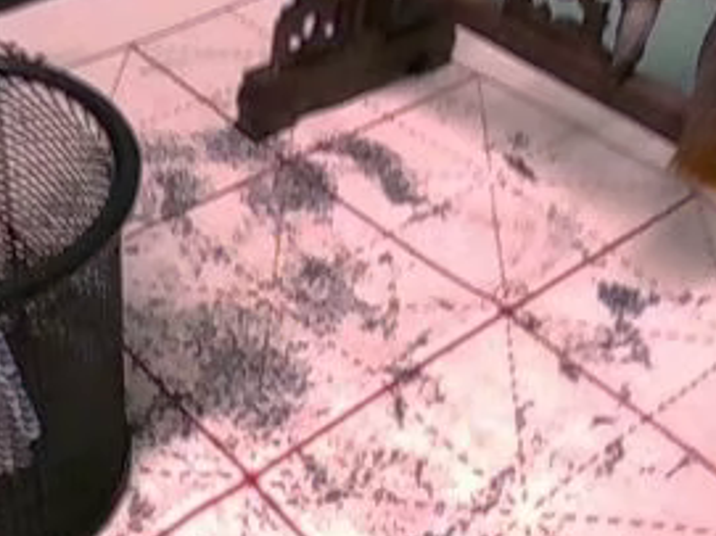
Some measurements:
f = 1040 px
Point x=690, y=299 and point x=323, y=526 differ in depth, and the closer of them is point x=323, y=526.
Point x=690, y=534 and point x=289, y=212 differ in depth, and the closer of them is point x=690, y=534.
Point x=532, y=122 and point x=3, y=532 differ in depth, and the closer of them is point x=3, y=532.
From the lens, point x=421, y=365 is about 12.1 inches away.
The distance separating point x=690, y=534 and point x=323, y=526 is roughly 3.6 inches.
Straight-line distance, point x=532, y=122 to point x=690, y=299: 3.9 inches.
